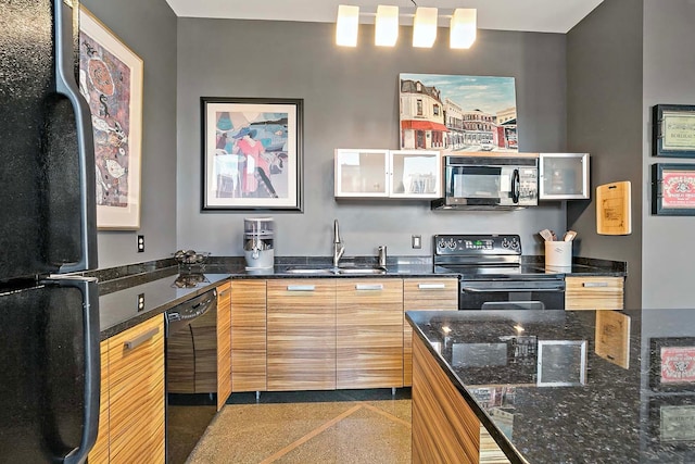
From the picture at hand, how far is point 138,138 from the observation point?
2.28 metres

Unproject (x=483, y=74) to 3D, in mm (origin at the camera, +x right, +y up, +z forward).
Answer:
(1199, 1385, 3150)

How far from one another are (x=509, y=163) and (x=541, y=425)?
261 cm

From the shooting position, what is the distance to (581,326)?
113cm

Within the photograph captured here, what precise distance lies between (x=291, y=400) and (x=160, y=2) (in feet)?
9.97

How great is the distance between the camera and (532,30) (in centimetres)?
316

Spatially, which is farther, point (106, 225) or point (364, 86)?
point (364, 86)

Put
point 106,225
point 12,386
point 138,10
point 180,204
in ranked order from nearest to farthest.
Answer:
1. point 12,386
2. point 106,225
3. point 138,10
4. point 180,204

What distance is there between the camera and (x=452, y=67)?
3125 millimetres

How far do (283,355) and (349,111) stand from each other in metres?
2.02

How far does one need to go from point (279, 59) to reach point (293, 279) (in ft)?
6.12

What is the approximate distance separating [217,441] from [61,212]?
194cm

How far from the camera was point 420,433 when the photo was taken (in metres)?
1.19

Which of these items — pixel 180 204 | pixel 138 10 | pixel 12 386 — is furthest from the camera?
pixel 180 204

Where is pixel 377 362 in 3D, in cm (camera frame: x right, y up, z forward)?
(21, -91, 251)

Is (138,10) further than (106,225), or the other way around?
(138,10)

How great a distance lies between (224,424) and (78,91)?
218 centimetres

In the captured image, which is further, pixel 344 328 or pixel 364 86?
pixel 364 86

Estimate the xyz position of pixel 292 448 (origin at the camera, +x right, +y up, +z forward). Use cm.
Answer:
(-30, -119, 196)

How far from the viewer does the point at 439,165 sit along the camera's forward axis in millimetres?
2830

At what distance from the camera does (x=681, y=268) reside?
2.36 meters

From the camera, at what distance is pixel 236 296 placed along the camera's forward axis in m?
2.45

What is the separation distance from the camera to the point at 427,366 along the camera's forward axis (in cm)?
111
